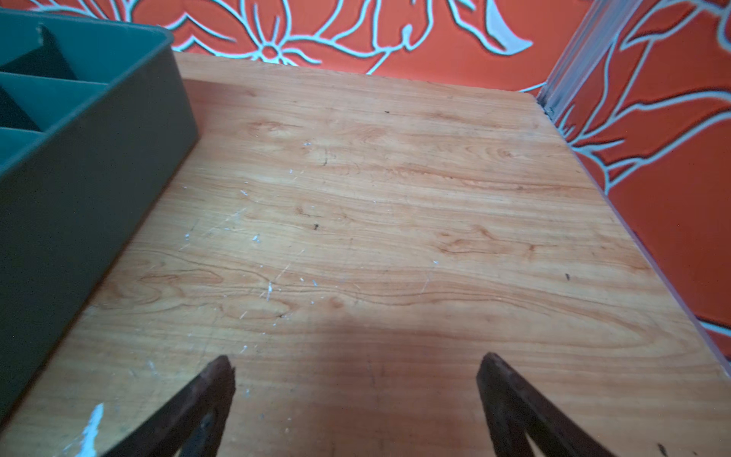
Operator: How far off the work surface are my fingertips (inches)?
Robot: 2.5
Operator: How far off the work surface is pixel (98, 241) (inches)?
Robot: 0.8
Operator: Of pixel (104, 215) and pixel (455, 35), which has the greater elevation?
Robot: pixel (455, 35)
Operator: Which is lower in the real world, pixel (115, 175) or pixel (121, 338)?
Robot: pixel (121, 338)
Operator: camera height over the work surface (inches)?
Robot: 6.7
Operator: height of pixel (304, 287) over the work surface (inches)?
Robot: 0.0
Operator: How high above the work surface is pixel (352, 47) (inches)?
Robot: 0.8
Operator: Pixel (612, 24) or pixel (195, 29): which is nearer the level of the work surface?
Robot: pixel (195, 29)
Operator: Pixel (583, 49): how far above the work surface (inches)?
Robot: 2.2
